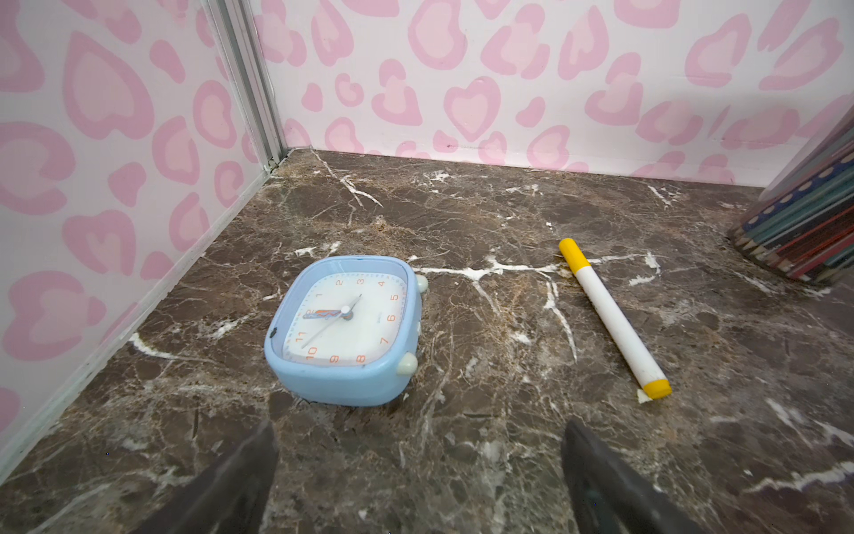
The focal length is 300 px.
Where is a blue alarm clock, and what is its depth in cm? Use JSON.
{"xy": [345, 327], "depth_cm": 18.6}
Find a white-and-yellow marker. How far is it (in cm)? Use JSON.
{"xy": [650, 377], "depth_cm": 19.4}
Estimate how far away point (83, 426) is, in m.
0.181
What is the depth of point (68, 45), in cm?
22.7
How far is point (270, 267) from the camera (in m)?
0.272
